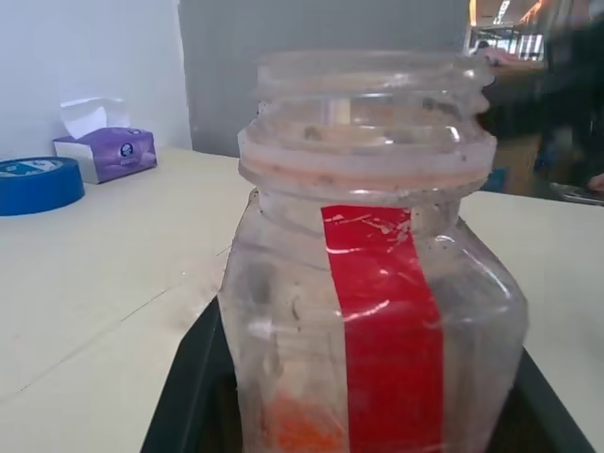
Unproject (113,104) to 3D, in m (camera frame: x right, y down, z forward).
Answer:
(-0.311, -0.206, 0.608)

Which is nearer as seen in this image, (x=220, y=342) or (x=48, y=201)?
(x=220, y=342)

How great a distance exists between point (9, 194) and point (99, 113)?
207 mm

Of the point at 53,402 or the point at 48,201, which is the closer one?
the point at 53,402

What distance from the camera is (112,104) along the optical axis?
60.7 cm

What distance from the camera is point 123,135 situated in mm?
582

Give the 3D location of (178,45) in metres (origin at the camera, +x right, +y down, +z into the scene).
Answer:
(-0.257, -0.381, 0.768)

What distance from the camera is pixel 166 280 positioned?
32.3 cm

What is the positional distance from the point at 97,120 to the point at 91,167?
0.091 m

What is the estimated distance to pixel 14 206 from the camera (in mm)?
447

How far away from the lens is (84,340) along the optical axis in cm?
25.3

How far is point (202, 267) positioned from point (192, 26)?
2.045ft

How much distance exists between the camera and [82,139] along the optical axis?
0.551m

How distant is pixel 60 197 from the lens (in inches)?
18.69

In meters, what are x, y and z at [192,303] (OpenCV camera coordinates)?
(-0.087, 0.059, 0.293)

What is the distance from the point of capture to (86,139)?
1.806ft

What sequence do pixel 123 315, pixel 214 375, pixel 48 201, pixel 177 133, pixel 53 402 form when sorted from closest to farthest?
pixel 214 375, pixel 53 402, pixel 123 315, pixel 48 201, pixel 177 133

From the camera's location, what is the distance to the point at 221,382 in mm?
60

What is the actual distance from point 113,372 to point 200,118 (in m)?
0.691

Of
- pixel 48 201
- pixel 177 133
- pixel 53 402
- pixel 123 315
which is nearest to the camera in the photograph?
pixel 53 402

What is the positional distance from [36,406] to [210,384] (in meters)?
0.212

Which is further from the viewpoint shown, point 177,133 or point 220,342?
point 177,133
